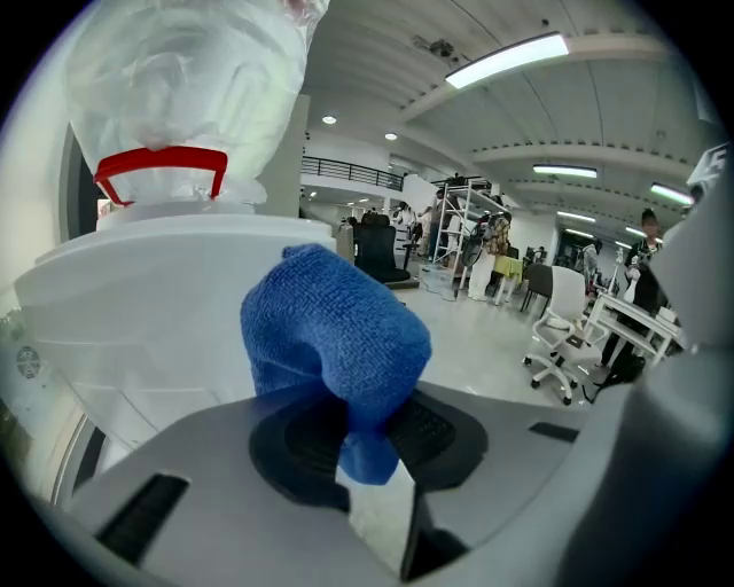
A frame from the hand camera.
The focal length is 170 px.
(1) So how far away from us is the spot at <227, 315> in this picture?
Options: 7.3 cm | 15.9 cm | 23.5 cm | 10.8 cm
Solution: 7.3 cm
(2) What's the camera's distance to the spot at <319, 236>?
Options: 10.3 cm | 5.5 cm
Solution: 10.3 cm
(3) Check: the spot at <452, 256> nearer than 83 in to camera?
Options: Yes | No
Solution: No
